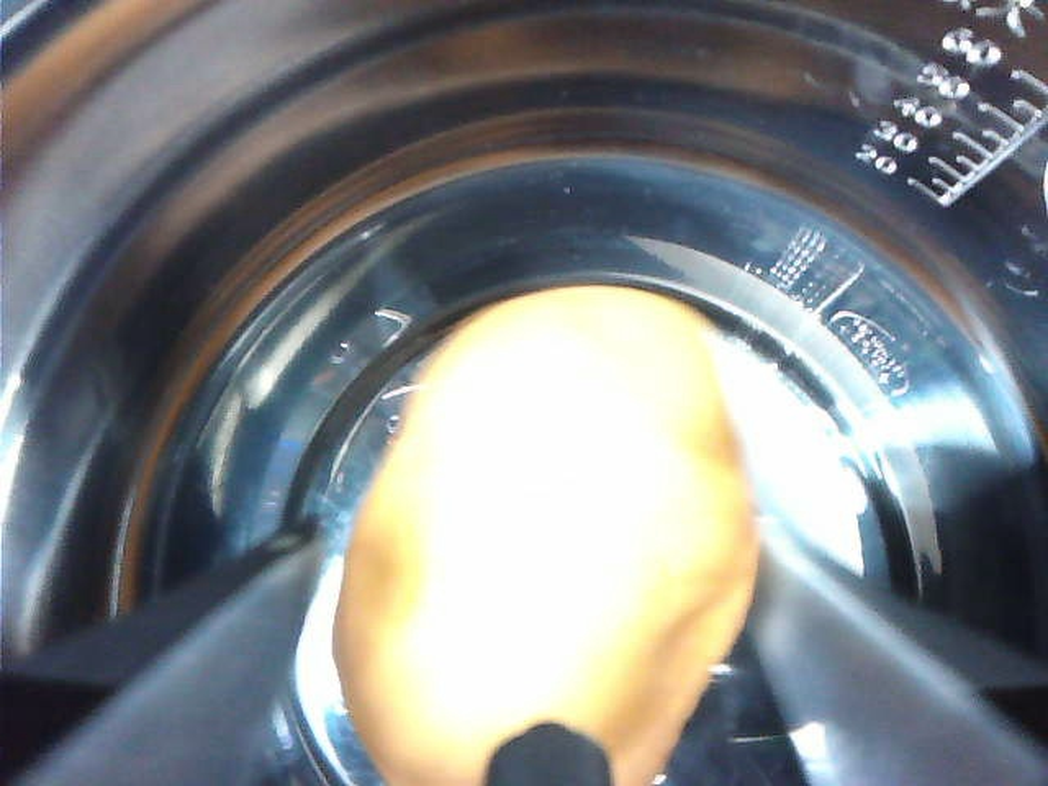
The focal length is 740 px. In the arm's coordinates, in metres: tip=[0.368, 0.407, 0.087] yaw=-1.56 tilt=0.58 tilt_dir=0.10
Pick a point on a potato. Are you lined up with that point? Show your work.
Potato: pixel (549, 524)
Going straight down, the gripper lands at: (536, 533)
Error right in the picture: about 0.004 m
Error up in the picture: about 0.000 m
Picture right, in the arm's axes = (cos(yaw), sin(yaw)) = (cos(-1.56), sin(-1.56)) = (0.011, -1.000)
Picture up, in the arm's axes = (-sin(yaw), cos(yaw)) = (1.000, 0.011)
Move = error right * picture right + error up * picture up = 0.004 * (0.011, -1.000) + 0.000 * (1.000, 0.011) = (0.000, -0.004) m
New position = tip + move = (0.368, 0.407) + (0.000, -0.004) = (0.368, 0.403) m
Distance to move = sqrt(0.000^2 + (-0.004)^2) = 0.004 m
Lined up (within 0.02 m)? 0.004 < 0.02, so yes
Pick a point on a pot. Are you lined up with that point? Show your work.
Pot: pixel (149, 246)
Going straight down, the gripper lands at: (536, 533)
Error right in the picture: about -0.066 m
Error up in the picture: about 0.047 m
Picture right, in the arm's axes = (cos(yaw), sin(yaw)) = (cos(-1.56), sin(-1.56)) = (0.011, -1.000)
Picture up, in the arm's axes = (-sin(yaw), cos(yaw)) = (1.000, 0.011)
Move = error right * picture right + error up * picture up = -0.066 * (0.011, -1.000) + 0.047 * (1.000, 0.011) = (0.046, 0.067) m
New position = tip + move = (0.368, 0.407) + (0.046, 0.067) = (0.414, 0.474) m
Distance to move = sqrt(0.046^2 + 0.067^2) = 0.081 m
Lined up (within 0.02 m)? 0.081 >= 0.02, so no
